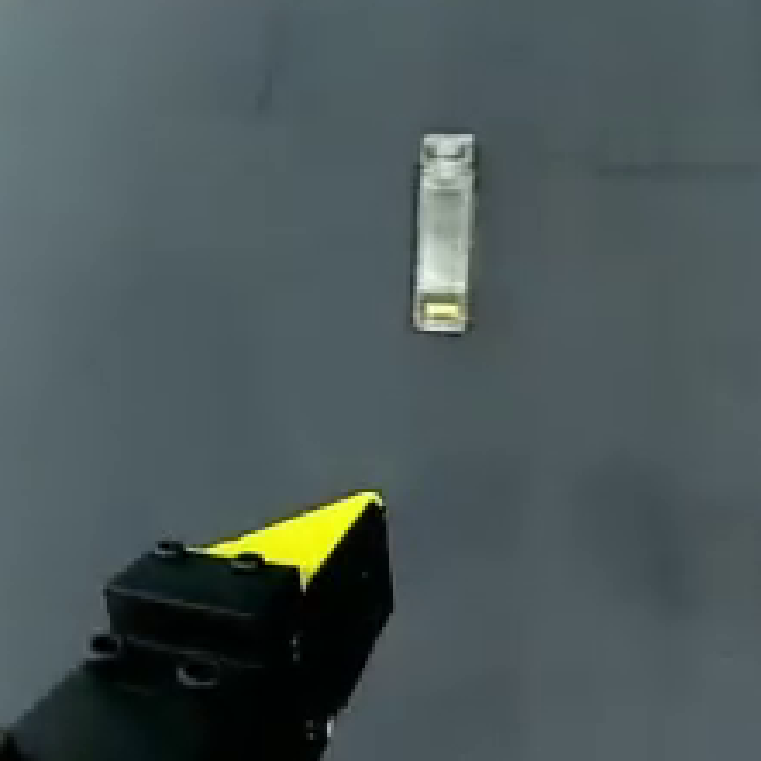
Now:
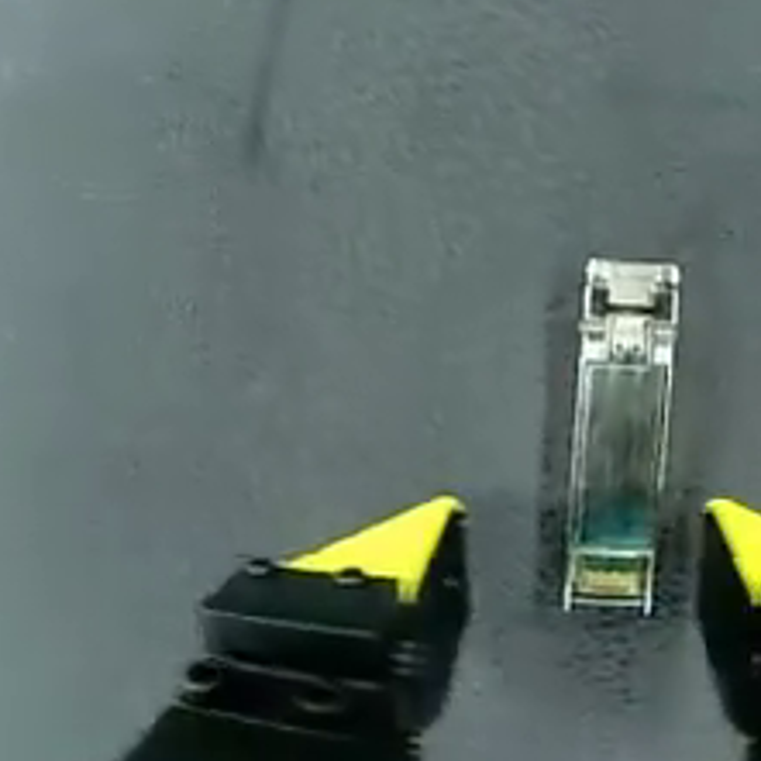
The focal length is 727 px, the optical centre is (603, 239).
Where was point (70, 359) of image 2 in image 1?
[156, 224]
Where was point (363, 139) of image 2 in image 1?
[325, 93]
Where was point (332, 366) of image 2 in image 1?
[305, 208]
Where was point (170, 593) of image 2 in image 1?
[201, 354]
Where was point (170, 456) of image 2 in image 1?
[212, 269]
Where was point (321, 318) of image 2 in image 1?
[301, 183]
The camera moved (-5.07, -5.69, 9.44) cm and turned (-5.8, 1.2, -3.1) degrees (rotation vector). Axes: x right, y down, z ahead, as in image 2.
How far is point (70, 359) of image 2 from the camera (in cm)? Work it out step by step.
In image 1: (156, 224)
Lens distortion: too large to triangulate
Depth ≈ 11.0 cm
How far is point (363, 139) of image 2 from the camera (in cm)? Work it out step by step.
In image 1: (325, 93)
Lens distortion: too large to triangulate
Depth ≈ 11.8 cm
